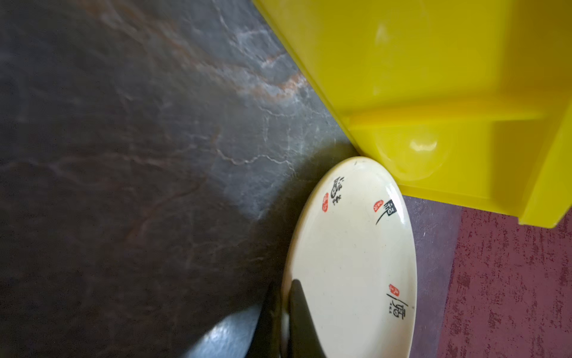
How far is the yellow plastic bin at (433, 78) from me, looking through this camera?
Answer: 7cm
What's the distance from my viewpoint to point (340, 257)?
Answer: 13cm
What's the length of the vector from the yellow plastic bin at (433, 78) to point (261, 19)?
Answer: 7cm
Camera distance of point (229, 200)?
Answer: 8cm
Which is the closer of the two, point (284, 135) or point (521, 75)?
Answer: Point (521, 75)
